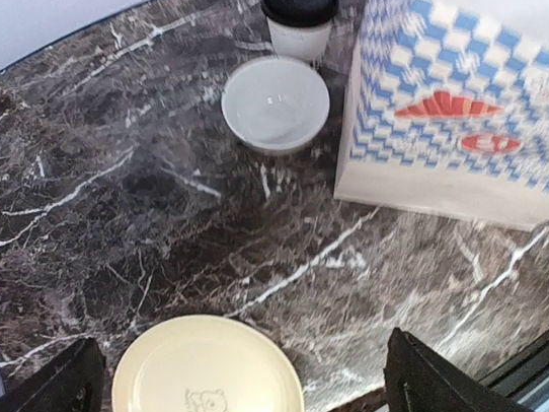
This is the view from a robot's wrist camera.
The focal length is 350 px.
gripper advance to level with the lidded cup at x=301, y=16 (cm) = 32
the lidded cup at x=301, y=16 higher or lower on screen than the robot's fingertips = higher
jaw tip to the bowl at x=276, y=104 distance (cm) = 36
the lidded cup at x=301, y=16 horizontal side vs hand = right
